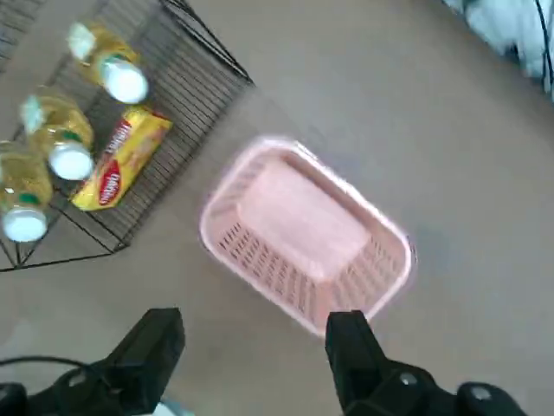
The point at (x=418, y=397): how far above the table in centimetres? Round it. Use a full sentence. Measured up from the table, the point at (x=418, y=397) is at 55 cm.
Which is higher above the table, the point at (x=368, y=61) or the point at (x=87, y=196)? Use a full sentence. Of the point at (x=368, y=61) and the point at (x=87, y=196), the point at (x=87, y=196) is higher.
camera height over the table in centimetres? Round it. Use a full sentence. The lens's height over the table is 63 cm.
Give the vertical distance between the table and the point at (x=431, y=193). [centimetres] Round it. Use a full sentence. Measured up from the table, the point at (x=431, y=193) is at 0 cm.
